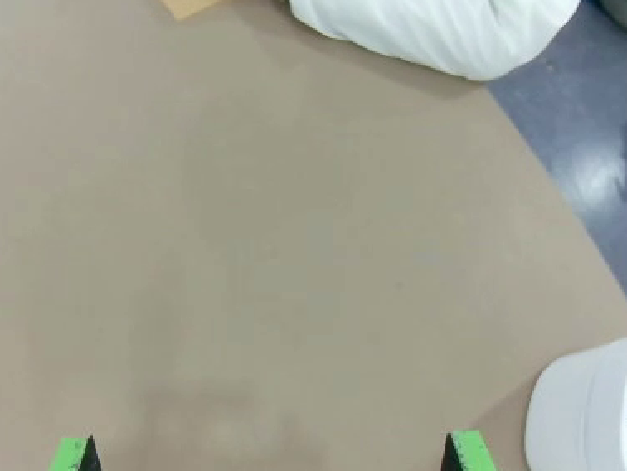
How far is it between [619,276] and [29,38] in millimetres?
1623

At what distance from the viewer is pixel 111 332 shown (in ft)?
1.472

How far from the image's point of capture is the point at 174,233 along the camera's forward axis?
0.484 m

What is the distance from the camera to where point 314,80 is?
21.88 inches

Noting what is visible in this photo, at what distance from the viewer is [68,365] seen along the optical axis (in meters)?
0.434

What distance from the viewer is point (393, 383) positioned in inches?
18.89

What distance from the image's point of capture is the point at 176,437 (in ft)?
1.423

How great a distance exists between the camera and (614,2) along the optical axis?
1.893 m

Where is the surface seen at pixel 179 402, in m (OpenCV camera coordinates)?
(-0.102, 0.127, 0.443)

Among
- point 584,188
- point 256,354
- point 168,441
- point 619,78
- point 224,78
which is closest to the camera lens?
point 168,441

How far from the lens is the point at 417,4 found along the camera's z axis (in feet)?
1.696

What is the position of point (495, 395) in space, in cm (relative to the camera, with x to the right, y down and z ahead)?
(15.8, 13.6, 49.4)

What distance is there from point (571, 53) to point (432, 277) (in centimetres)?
165.2

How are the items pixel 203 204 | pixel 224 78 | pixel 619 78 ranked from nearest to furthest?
pixel 203 204
pixel 224 78
pixel 619 78

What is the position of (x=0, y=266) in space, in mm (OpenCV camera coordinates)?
(-254, 22, 447)

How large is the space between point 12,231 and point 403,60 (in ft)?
1.284

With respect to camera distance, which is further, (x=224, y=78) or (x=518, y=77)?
(x=518, y=77)

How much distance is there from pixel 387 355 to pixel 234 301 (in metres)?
0.132

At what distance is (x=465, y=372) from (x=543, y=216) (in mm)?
177

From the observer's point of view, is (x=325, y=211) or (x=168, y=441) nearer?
(x=168, y=441)

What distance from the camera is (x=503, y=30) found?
0.526m

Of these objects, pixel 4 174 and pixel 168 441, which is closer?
pixel 168 441

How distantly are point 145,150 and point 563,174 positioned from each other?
57.63 inches
